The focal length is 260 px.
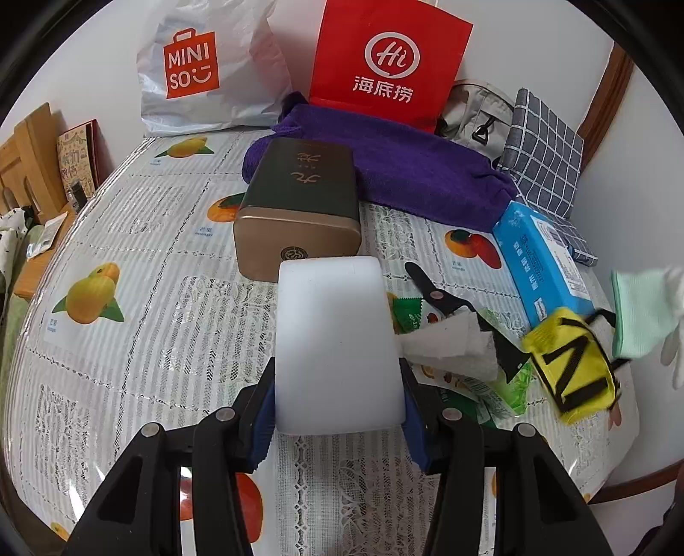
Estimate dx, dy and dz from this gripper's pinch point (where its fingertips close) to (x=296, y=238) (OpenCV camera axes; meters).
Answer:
(-0.024, -0.071, 0.025)

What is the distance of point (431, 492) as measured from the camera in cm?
12.8

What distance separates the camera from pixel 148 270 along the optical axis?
17.4 cm

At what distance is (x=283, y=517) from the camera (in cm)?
10.8

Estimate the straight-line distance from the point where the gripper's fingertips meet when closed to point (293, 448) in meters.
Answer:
0.058

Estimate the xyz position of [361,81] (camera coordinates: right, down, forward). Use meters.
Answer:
(0.037, -0.333, 0.303)

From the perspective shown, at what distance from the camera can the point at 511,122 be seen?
0.304 metres

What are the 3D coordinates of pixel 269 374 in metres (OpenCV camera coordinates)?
(-0.027, 0.030, 0.097)

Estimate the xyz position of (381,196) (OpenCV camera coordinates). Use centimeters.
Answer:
(4.6, -10.5, 25.8)

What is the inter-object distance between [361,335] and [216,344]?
4.09 inches

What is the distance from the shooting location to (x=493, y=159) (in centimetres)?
38.5

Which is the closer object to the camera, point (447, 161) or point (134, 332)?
point (134, 332)

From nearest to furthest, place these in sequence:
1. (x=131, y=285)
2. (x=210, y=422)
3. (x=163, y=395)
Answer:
(x=210, y=422), (x=163, y=395), (x=131, y=285)

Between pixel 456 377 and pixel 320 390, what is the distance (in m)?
0.110

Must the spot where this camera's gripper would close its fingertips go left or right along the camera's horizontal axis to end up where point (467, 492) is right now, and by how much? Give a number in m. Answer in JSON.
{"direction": "right", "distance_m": 0.031}

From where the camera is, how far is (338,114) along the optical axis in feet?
1.122

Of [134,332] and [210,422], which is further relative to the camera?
[134,332]

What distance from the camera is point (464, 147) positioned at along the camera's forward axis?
38.0 cm

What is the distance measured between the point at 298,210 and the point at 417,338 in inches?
4.29

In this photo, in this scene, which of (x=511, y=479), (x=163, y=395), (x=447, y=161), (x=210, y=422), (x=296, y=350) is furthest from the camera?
(x=447, y=161)

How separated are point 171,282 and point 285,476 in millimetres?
159

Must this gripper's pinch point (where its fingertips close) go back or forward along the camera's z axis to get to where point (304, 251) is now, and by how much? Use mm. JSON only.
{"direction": "forward", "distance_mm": 35}

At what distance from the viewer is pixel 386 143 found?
1.190 feet

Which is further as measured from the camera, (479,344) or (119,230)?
(119,230)

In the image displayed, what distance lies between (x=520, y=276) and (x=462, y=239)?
80 mm

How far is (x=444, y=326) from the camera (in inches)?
6.23

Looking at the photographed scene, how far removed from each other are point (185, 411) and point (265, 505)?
0.241 ft
